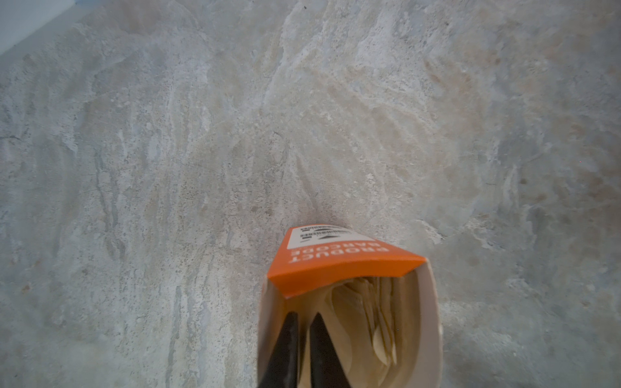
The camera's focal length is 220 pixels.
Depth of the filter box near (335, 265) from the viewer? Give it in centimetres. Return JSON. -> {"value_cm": 7.2}
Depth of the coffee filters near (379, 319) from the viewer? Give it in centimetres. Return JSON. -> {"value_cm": 8.9}
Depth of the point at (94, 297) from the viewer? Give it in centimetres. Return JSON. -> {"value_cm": 20.5}
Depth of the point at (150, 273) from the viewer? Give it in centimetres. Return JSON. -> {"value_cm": 20.0}
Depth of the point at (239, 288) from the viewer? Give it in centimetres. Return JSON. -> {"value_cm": 19.2}
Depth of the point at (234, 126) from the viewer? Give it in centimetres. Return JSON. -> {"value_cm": 19.8}
